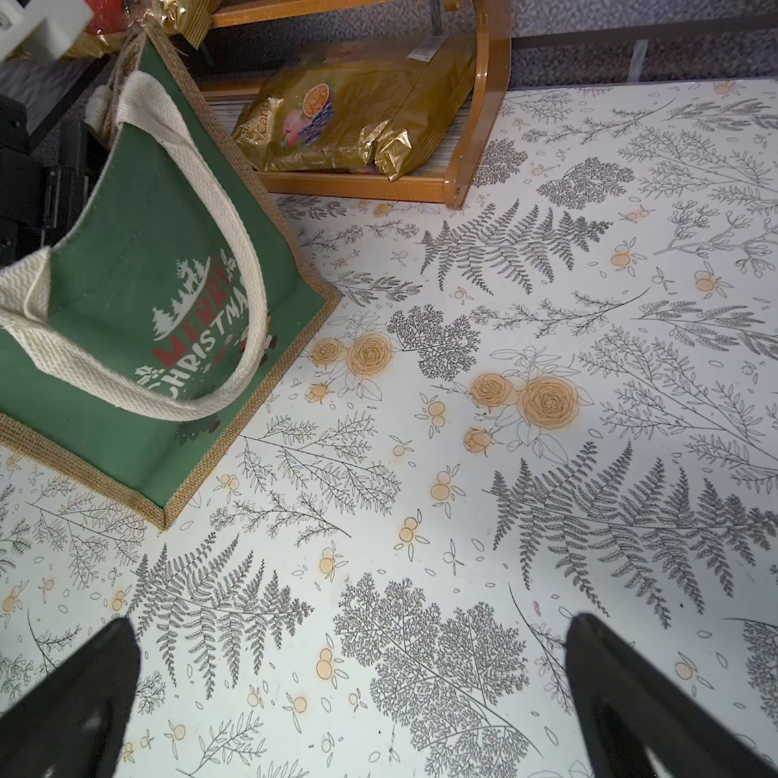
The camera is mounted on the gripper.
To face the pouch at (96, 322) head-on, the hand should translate 133 millimetres left and 17 millimetres up.
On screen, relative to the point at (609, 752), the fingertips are higher.
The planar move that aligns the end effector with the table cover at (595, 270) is 195 millimetres right and 14 millimetres up.
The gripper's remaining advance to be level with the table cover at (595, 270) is 290 millimetres.
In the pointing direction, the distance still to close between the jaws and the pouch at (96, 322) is 155 millimetres.
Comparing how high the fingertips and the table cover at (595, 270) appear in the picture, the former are lower.
